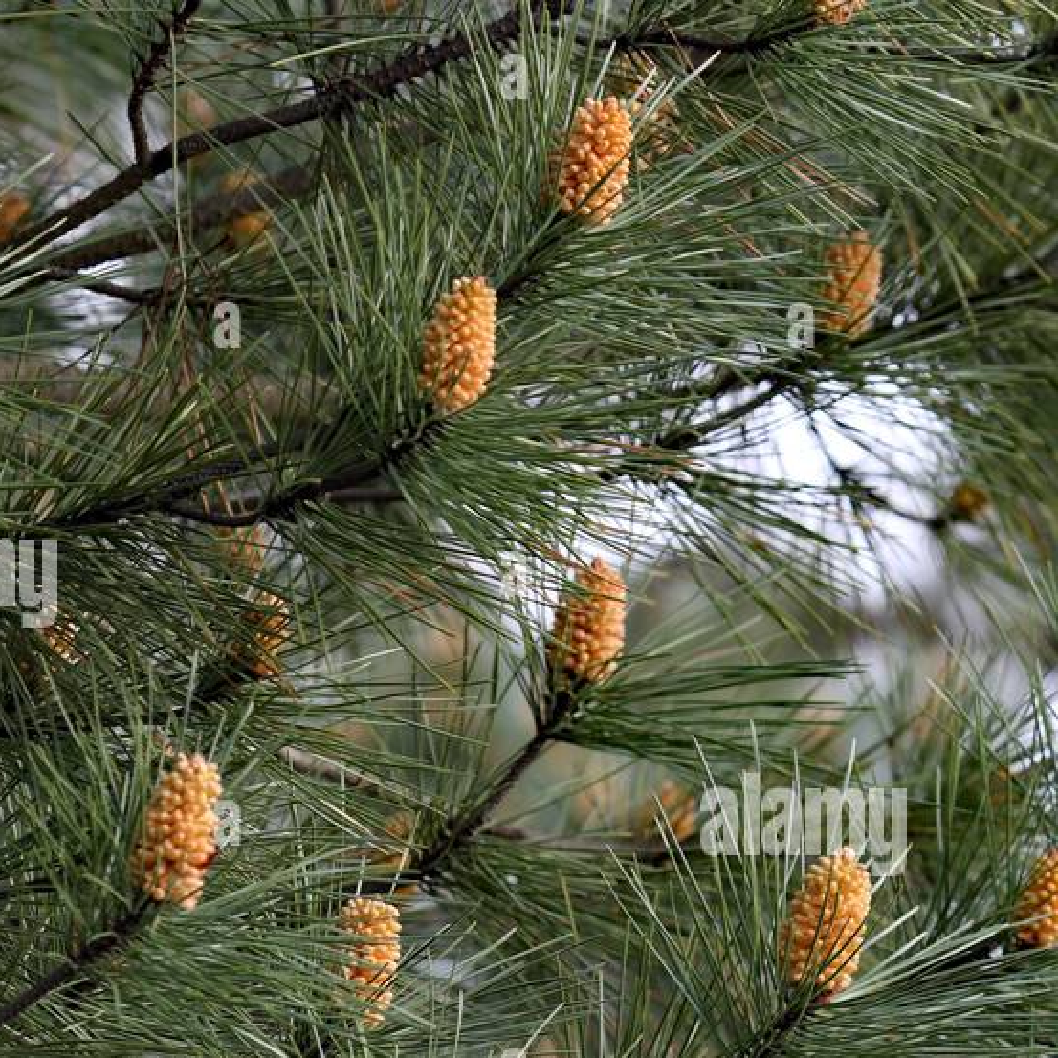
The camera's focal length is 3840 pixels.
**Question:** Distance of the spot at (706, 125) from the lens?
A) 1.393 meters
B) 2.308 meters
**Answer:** A)

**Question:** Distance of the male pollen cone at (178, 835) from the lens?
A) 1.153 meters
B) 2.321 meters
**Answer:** A)

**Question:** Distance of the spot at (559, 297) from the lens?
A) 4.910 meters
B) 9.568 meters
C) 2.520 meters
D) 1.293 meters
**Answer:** D)

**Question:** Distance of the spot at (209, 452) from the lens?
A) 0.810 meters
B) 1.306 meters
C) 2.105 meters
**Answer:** B)

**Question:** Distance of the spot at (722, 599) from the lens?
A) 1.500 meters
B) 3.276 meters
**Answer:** A)

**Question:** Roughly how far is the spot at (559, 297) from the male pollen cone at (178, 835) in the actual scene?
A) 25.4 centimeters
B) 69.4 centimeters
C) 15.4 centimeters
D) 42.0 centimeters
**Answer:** A)

